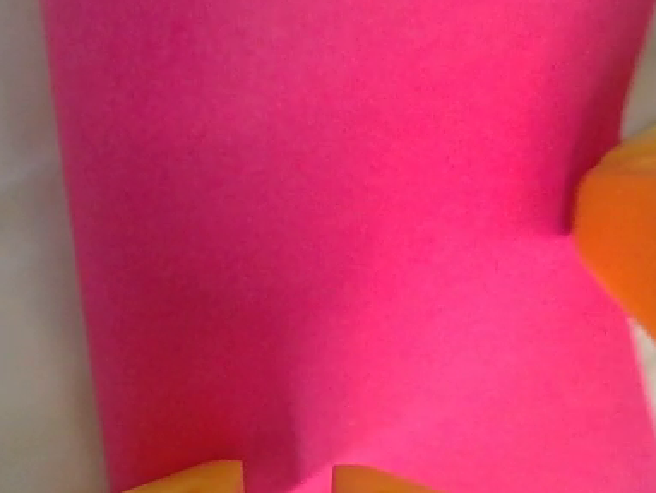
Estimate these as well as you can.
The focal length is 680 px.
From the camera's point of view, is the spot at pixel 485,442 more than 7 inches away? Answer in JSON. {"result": false}
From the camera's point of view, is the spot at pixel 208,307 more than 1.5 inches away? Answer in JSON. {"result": true}
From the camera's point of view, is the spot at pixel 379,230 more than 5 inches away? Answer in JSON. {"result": false}
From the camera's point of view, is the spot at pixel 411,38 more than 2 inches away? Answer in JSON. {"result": true}
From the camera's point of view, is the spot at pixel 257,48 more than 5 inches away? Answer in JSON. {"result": false}
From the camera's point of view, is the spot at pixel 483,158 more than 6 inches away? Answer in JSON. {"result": false}
